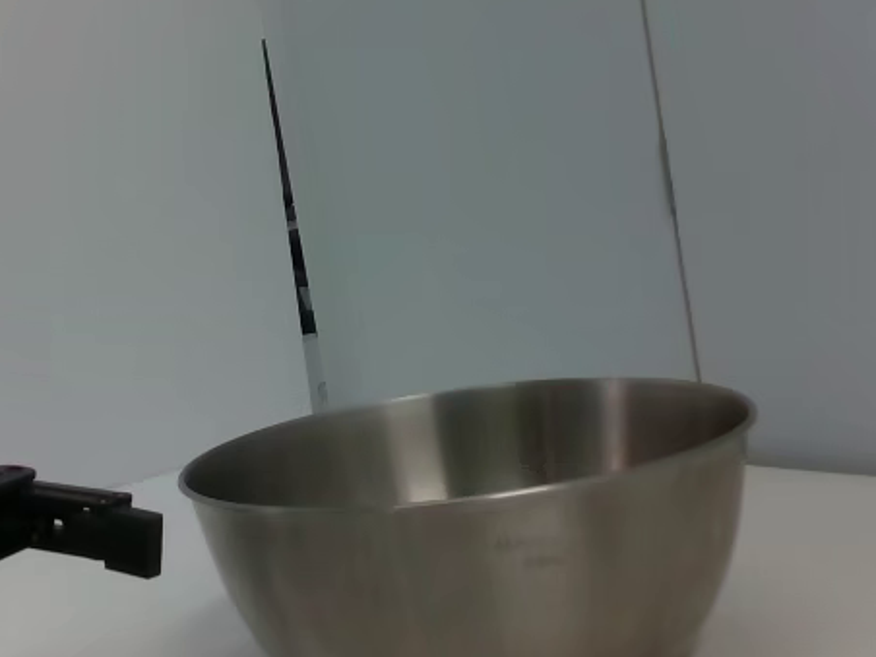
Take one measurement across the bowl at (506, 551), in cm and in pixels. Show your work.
Actual size ≈ 18.0 cm
Edge pixels: (228, 589), (737, 521)
Size in pixels = √((737 − 228)² + (589 − 521)²) = 514 px
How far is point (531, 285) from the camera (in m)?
0.847
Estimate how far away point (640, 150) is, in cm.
75.2
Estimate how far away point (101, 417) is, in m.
0.936
